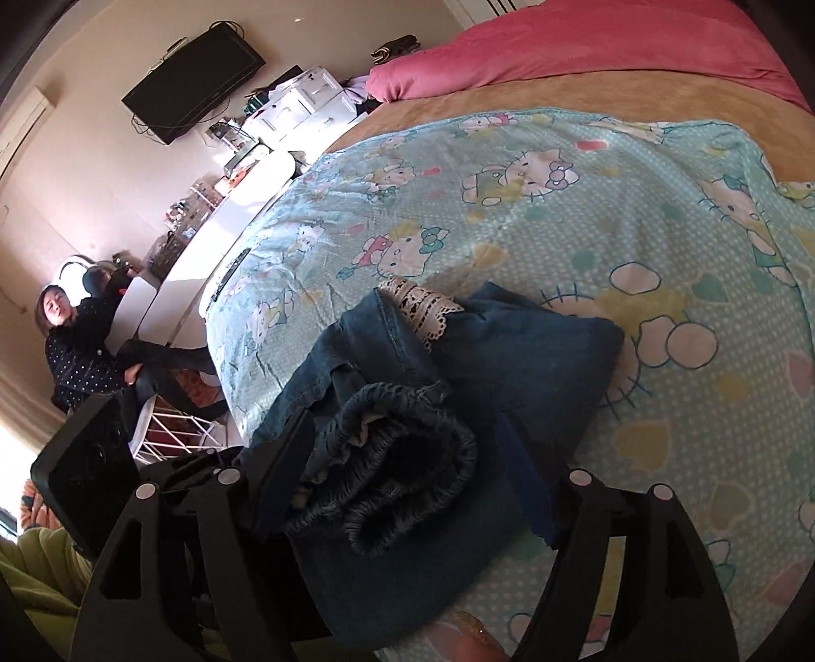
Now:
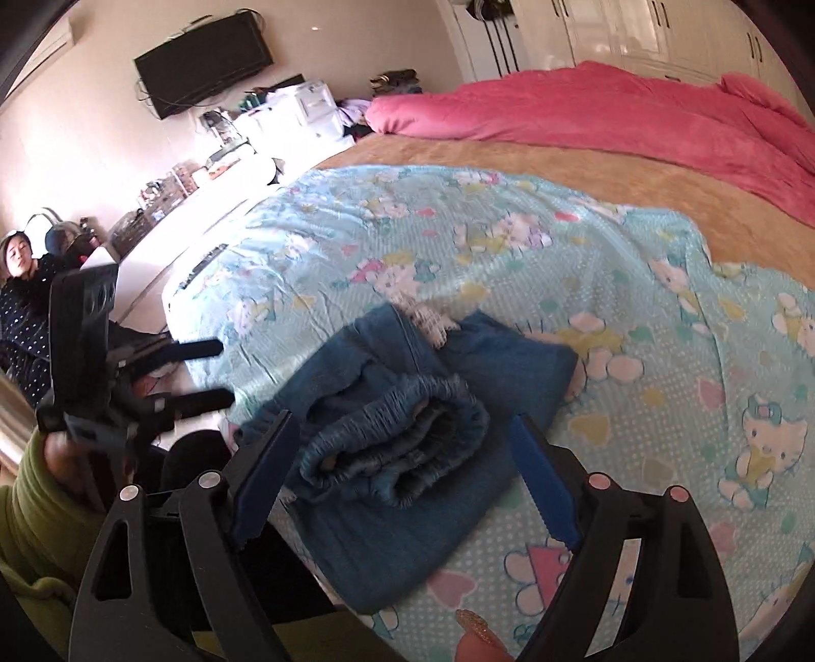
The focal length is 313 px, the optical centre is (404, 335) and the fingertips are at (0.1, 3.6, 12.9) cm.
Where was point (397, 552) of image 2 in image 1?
[386, 597]
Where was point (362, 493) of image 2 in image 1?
[338, 533]
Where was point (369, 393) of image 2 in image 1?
[334, 408]
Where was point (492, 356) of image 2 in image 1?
[503, 343]
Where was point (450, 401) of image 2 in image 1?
[410, 416]
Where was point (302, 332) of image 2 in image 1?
[309, 333]
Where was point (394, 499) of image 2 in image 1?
[362, 545]
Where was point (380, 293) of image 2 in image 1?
[384, 275]
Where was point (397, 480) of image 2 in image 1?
[364, 523]
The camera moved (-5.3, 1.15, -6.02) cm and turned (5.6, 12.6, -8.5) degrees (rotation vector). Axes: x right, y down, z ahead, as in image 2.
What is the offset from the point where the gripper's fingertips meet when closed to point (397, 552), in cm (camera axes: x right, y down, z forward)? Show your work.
Same point in image 1: (386, 597)
Lens distortion: too large to triangulate
Depth ≈ 17.0 cm
Right of the camera ≈ -0.5 cm
Down from the camera ≈ 14.3 cm
Offset = (right, down, depth) − fingertips = (-0.5, 14.3, 17.0) − (0.1, 3.6, 12.9) = (-0.6, 10.7, 4.1) cm
If I closed now, would that point be between the fingertips? no
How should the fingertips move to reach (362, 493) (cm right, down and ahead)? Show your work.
Same point in image 1: (338, 533)
Lens distortion: noticeable, but triangulation still works here
Corrected for the turn = (338, 533) rotated by (-5.6, -12.6, 8.5) degrees = (216, 580)
Shift in x = 216 − 362 = -146 px
Pixels from centre = 216 − 404 = -188 px
Depth = (focal length × move right − pixels from centre × move ahead) / shift = (313 × (-5.3) − (-188) × (-6.02)) / (-146) = (-1658.9 − 1131.76) / (-146) = -2790.66 / (-146) = 19.1 cm
Right of the camera ≈ -2.9 cm
Down from the camera ≈ 10.7 cm
Offset = (right, down, depth) − fingertips = (-2.9, 10.7, 19.1) − (0.1, 3.6, 12.9) = (-3.0, 7.1, 6.2) cm
If I closed now, would that point be between the fingertips? no
